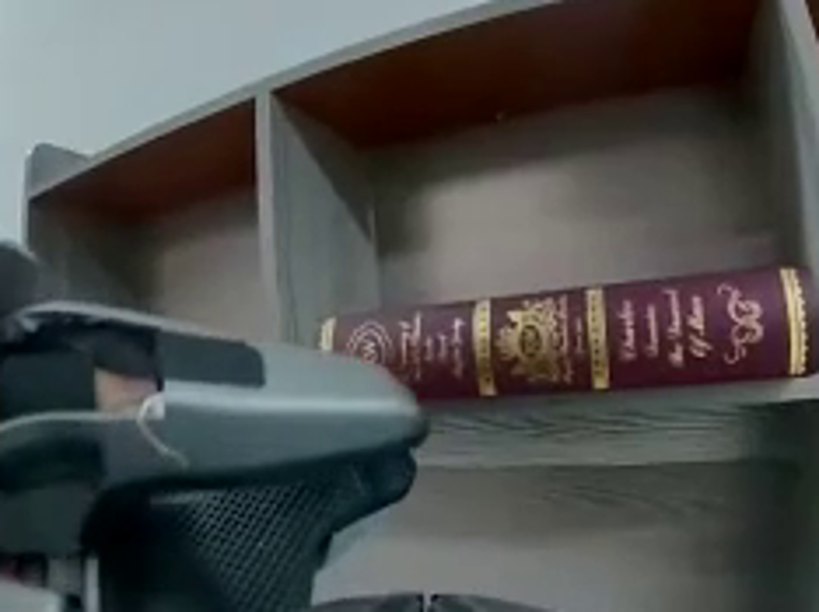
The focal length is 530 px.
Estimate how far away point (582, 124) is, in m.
0.37
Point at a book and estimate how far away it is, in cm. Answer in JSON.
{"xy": [572, 330], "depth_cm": 20.9}
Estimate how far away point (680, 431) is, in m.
0.33
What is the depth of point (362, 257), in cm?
41.1
